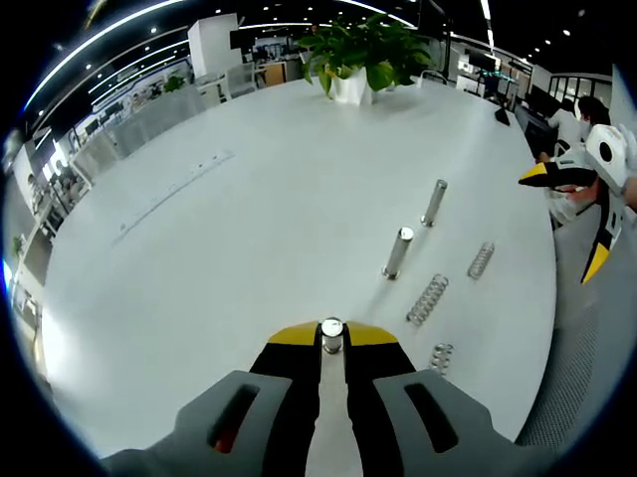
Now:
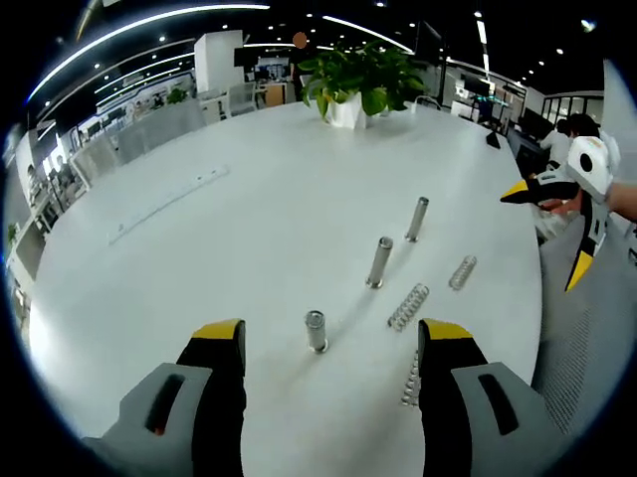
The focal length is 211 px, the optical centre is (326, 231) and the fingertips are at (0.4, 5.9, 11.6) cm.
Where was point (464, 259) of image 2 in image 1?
[482, 246]
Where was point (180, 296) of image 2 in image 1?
[188, 294]
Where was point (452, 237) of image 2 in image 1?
[469, 221]
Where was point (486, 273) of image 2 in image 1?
[503, 261]
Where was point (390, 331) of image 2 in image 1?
[409, 327]
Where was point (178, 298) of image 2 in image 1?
[187, 296]
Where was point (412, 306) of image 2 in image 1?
[431, 299]
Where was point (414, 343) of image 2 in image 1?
[433, 339]
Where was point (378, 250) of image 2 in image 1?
[397, 242]
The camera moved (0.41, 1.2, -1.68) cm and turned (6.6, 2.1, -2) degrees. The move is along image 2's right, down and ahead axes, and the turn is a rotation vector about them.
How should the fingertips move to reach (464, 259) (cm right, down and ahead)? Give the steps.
In image 1: (482, 246)
Lens distortion: significant, but it mostly cancels in the depth
Without the rotation = (482, 246) rotated by (-6.6, -2.1, 2) degrees = (472, 275)
Shift in y = 275 - 259 = 16 px
Pixels from centre = 275 - 231 = 44 px
Depth = (focal length · move down - pixels from centre · move ahead) / shift = (211 · 1.2 - 44 · (-1.68)) / 16 = (253.2 - (-73.92)) / 16 = 327.12 / 16 = 20.4 cm
Right of the camera ≈ 15.8 cm
Down from the camera ≈ 3.3 cm
From the fingertips = (right, down, depth) - fingertips = (15.8, 3.3, 20.4) - (0.4, 5.9, 11.6) = (15.4, -2.6, 8.8) cm
Between the fingers? no
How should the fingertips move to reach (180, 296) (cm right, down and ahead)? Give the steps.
In image 1: (188, 294)
Lens distortion: significant, but it mostly cancels in the depth
Without the rotation = (188, 294) rotated by (-6.6, -2.1, 2) degrees = (168, 318)
Shift in y = 318 - 296 = 22 px
Pixels from centre = 318 - 231 = 87 px
Depth = (focal length · move down - pixels from centre · move ahead) / shift = (211 · 1.2 - 87 · (-1.68)) / 22 = (253.2 - (-146.16)) / 22 = 399.36 / 22 = 18.2 cm
Right of the camera ≈ -16.0 cm
Down from the camera ≈ 7.1 cm
From the fingertips = (right, down, depth) - fingertips = (-16.0, 7.1, 18.2) - (0.4, 5.9, 11.6) = (-16.4, 1.2, 6.6) cm
Between the fingers? no
